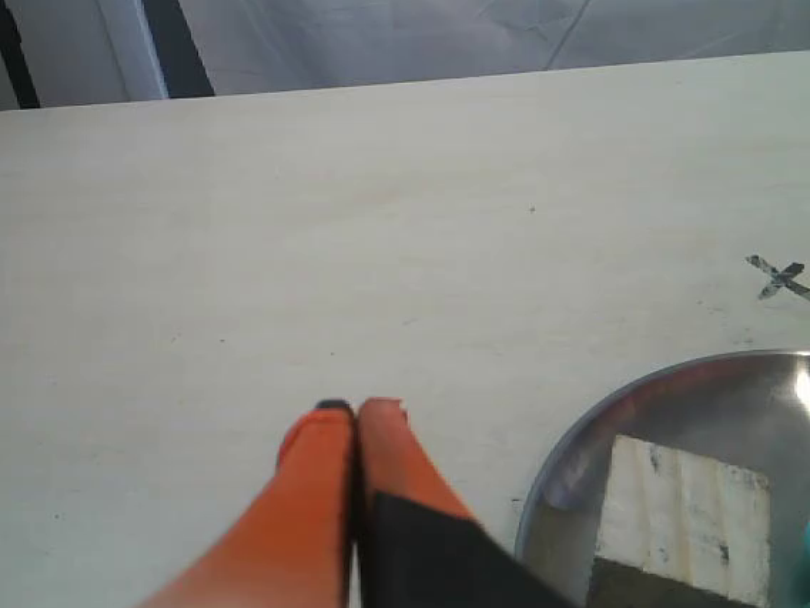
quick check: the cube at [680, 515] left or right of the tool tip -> It's right for the cube at [680, 515].
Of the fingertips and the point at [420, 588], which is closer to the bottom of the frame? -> The point at [420, 588] is nearer the bottom of the frame than the fingertips.
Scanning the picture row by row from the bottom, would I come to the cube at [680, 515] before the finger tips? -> Yes.
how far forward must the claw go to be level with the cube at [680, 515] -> Roughly 8.1 cm ahead of the tips.
